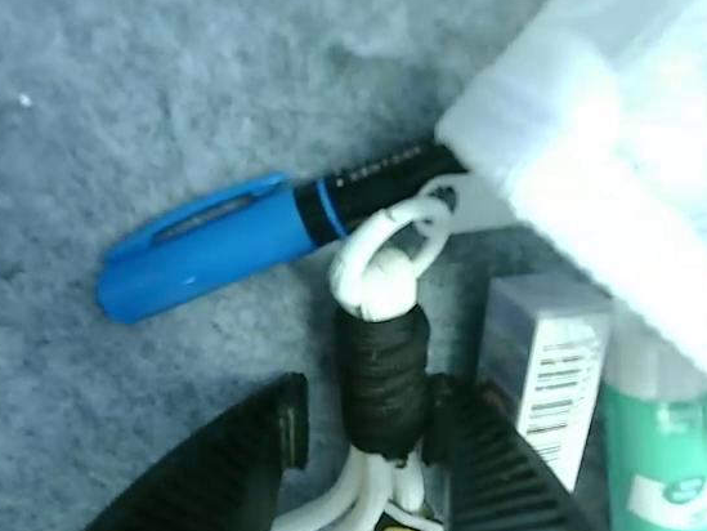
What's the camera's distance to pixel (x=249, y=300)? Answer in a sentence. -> The distance between the lens and pixel (x=249, y=300) is 11.1 centimetres.
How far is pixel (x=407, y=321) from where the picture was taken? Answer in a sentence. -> Relative to the camera, pixel (x=407, y=321) sits at a depth of 9.8 centimetres.
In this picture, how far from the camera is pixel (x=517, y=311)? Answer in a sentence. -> Pixel (x=517, y=311) is at a depth of 9.8 centimetres.
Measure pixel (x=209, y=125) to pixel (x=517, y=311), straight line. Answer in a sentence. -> The distance of pixel (x=209, y=125) from pixel (x=517, y=311) is about 6.1 centimetres.
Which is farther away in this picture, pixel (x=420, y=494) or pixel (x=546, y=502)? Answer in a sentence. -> Comparing pixel (x=420, y=494) with pixel (x=546, y=502), the object at greater depth is pixel (x=420, y=494).
